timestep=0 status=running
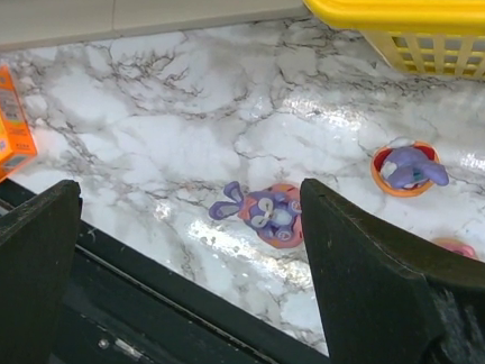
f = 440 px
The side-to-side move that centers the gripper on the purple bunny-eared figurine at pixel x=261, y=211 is 6 cm to the right.
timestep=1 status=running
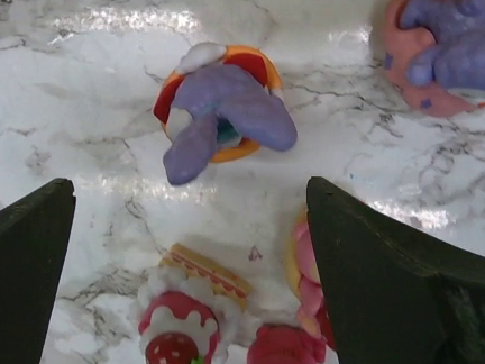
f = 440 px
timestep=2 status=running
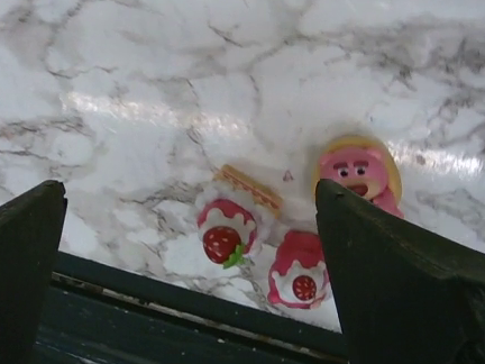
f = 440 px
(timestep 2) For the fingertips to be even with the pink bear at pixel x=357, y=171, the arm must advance 6 cm.
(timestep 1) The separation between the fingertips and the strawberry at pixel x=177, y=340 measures 7 cm.
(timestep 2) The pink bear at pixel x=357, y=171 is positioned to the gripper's right.
